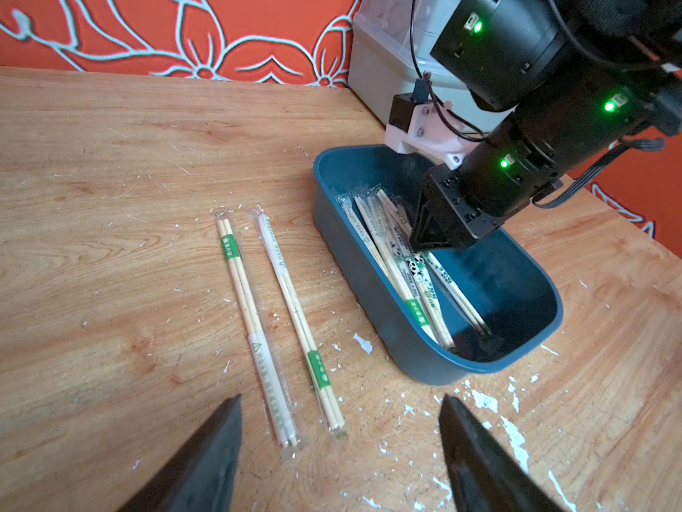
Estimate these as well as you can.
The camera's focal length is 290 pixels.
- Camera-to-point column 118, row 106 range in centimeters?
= 36.5
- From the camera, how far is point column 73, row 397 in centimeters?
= 17.6
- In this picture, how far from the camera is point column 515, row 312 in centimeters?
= 28.8
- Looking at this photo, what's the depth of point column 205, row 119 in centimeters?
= 39.7
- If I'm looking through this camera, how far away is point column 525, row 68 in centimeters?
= 16.0
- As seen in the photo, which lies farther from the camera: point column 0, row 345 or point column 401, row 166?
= point column 401, row 166
